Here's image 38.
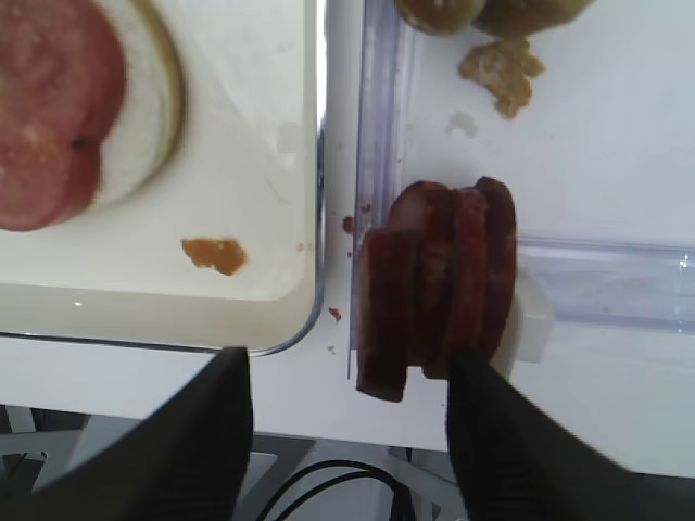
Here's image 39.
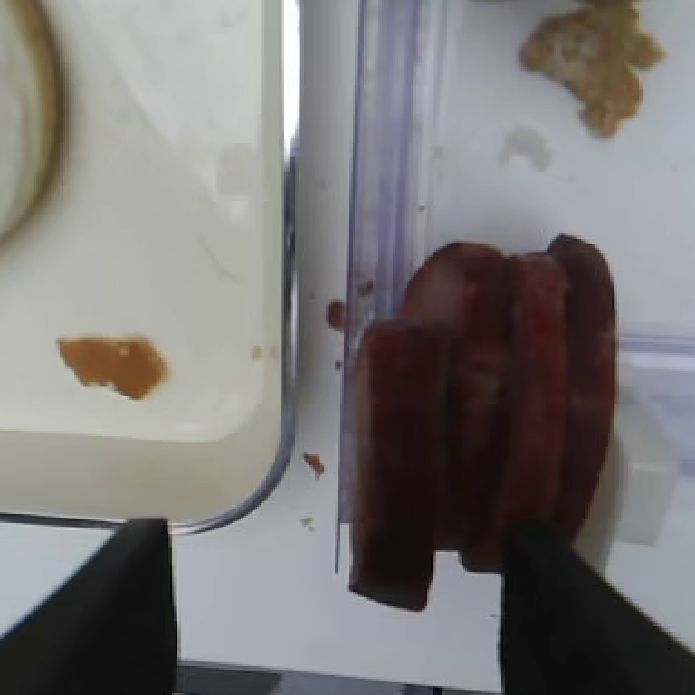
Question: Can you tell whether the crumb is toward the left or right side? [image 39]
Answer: right

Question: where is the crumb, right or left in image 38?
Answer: right

